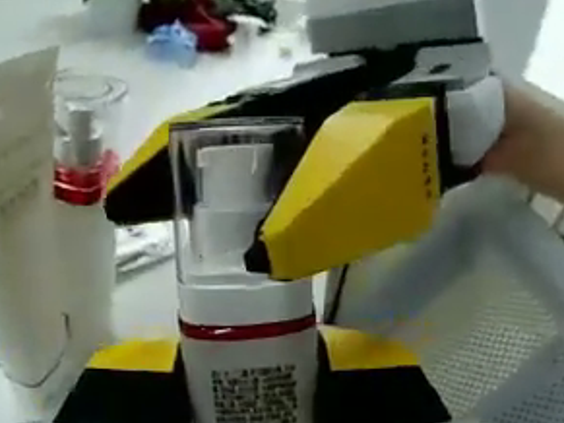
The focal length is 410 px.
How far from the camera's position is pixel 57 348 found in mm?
170

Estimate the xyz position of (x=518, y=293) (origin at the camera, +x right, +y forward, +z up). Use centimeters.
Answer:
(14.2, 21.5, -5.3)

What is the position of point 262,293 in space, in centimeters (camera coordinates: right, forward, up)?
(-0.3, 7.7, -1.6)

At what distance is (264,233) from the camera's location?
6.0cm

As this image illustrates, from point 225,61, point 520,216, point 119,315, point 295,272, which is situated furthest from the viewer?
point 225,61

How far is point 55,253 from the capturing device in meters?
0.152

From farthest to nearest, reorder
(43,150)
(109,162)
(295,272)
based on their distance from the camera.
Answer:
1. (109,162)
2. (43,150)
3. (295,272)

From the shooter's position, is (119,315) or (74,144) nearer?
(74,144)

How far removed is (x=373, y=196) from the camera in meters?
0.071

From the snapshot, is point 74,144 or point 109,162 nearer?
point 74,144

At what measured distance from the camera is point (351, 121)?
0.258ft

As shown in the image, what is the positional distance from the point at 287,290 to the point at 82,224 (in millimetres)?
126

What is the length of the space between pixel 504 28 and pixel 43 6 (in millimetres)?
2240

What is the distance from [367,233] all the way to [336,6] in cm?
12.4

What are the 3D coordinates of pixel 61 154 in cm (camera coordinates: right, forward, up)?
(-9.3, 15.4, 2.2)

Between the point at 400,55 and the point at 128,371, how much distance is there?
5.72 inches

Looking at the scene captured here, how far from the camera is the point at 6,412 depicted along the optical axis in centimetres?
17.1

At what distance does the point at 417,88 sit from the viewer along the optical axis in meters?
0.099

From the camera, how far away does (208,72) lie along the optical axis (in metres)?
0.789

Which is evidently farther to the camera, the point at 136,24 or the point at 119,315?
the point at 136,24

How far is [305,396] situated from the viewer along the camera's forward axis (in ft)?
0.273

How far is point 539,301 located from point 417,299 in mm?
91

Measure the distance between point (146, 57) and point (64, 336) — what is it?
2.364 feet
